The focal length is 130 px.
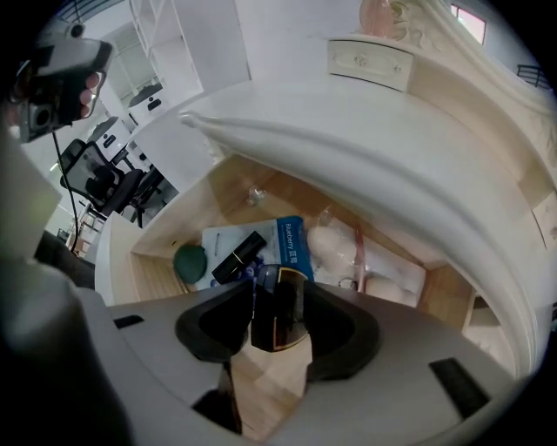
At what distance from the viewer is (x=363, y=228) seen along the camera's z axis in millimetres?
158

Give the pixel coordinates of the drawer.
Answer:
(152, 274)

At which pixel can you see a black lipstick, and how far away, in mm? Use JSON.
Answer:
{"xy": [238, 255], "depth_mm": 144}

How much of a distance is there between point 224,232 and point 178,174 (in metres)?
0.552

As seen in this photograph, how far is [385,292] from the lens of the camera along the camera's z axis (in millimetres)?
110

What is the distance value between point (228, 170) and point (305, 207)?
0.115 meters

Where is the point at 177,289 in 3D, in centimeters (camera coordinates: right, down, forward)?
(-13.4, 9.2, 14.0)

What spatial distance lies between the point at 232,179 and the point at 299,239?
118 millimetres

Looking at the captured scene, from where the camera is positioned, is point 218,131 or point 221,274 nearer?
point 218,131

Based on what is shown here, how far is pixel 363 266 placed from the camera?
0.138 m

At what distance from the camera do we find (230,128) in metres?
0.084

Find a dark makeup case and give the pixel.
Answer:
(278,320)

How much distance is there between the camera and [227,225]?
0.185 metres

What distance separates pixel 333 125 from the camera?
0.192 ft

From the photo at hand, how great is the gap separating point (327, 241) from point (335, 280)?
45 mm

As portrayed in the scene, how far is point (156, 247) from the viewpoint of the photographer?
133 mm

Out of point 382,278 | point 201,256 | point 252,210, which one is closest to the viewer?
point 382,278

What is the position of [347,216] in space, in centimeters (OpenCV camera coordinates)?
(9.4, -0.6, 16.8)

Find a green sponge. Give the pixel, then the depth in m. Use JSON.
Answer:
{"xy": [190, 261], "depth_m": 0.152}

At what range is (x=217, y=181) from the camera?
15.4cm

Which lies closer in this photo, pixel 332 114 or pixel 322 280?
pixel 332 114
